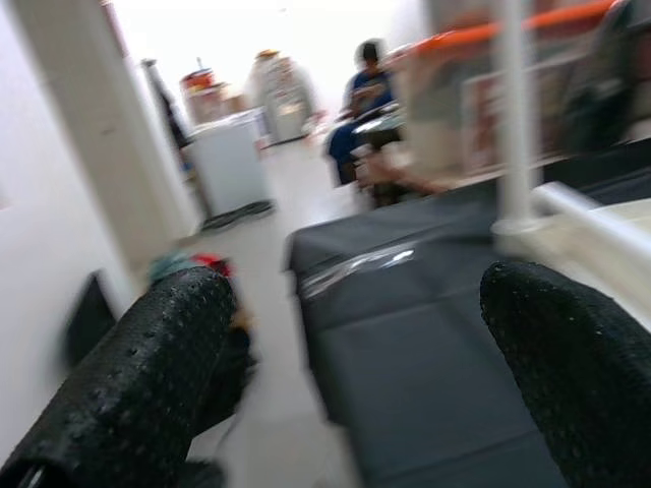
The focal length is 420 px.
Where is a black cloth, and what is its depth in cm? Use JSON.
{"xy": [116, 427], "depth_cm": 5.6}
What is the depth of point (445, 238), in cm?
58.4
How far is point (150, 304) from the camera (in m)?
0.08
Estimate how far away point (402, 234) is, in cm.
62.6
